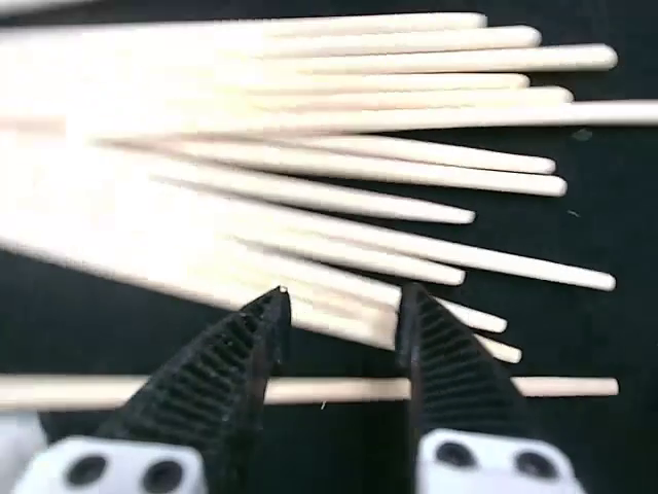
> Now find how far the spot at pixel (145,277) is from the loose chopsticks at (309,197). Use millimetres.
The distance from the loose chopsticks at (309,197) to the spot at pixel (145,277) is 59 mm.
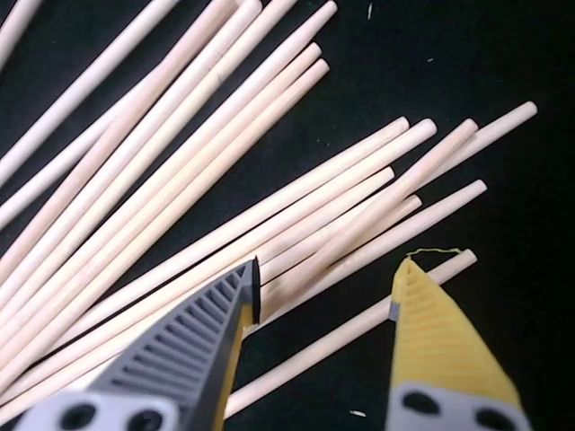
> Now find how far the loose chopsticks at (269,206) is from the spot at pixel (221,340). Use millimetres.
The distance from the spot at pixel (221,340) to the loose chopsticks at (269,206) is 54 mm.
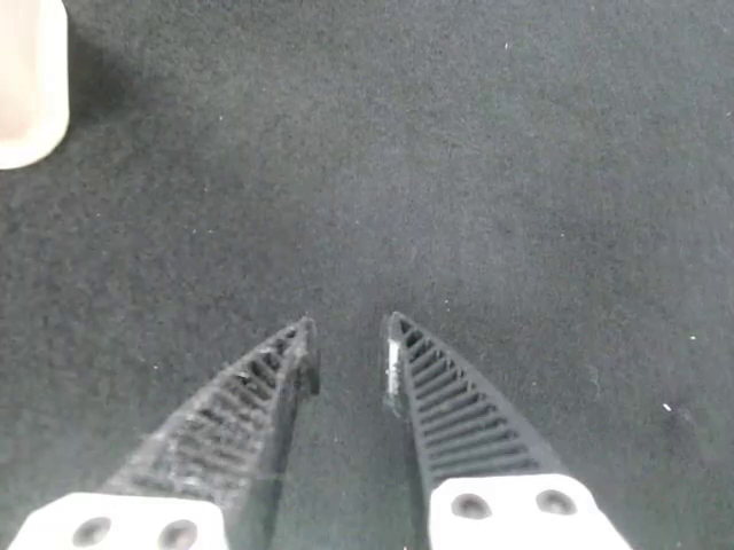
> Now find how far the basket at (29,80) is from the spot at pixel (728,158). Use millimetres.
The distance from the spot at pixel (728,158) to the basket at (29,80) is 261 mm.
